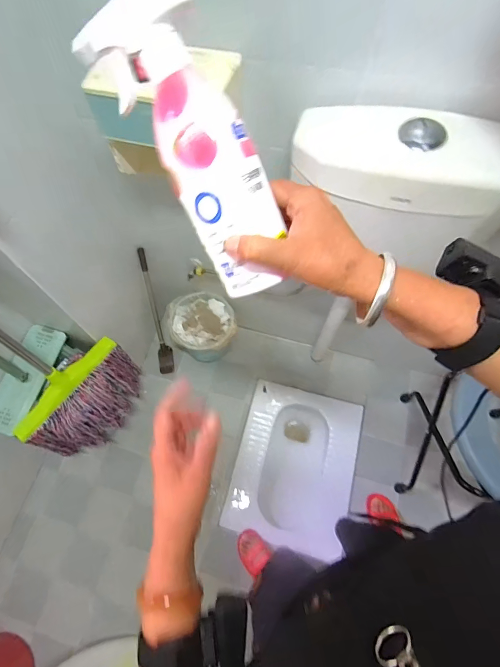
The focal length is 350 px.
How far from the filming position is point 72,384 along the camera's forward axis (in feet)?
3.181

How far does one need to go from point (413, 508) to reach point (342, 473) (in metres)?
0.251

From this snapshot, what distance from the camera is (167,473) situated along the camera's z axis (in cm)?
32.2

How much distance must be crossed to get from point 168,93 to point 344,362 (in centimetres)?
132.4

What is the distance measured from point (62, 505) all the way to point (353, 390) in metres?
1.217

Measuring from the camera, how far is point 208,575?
1.138 metres

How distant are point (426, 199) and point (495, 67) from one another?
204mm

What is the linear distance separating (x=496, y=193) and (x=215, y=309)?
91.3cm

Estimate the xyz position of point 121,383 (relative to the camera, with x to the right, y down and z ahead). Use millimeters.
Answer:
(-412, 161, 1092)

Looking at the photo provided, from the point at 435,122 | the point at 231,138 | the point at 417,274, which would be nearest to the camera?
the point at 231,138

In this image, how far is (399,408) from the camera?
140.8cm

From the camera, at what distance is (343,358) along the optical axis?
1469 millimetres

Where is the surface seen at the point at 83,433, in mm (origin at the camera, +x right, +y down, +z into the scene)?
(-502, 300, 1008)

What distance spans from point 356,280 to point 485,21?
1.680ft

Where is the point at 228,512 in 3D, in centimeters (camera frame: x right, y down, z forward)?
(-8.3, 65.6, 126.0)

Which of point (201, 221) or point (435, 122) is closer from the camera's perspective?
point (201, 221)

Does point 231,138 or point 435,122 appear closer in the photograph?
point 231,138

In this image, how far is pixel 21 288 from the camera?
1003 mm

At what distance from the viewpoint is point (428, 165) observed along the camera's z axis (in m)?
0.567

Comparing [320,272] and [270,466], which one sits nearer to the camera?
[320,272]

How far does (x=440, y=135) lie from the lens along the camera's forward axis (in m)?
0.554

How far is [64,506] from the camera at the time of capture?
4.108ft

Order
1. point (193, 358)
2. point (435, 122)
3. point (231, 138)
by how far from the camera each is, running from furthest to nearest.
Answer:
point (193, 358) > point (435, 122) > point (231, 138)
